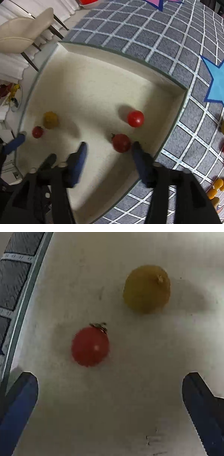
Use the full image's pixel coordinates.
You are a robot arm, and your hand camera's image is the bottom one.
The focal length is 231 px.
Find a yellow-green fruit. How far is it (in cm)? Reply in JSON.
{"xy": [147, 289], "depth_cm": 11.8}
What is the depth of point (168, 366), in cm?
13.1
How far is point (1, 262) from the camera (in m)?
0.165
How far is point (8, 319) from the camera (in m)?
0.152
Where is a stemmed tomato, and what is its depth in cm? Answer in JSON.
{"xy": [89, 345], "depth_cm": 12.1}
